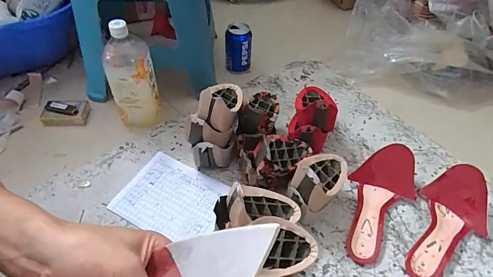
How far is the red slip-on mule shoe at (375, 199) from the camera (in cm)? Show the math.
Edge pixels: (377, 150), (373, 262)
Real span parallel to the image plane ≈ 20.2 cm
Span in pixels = √((377 - 373)² + (262 - 150)²) = 112 px
Focal length ≈ 340 px
Distance = focal length · real span / span in pixels = 340 · 20.2 / 112 = 61.3 cm
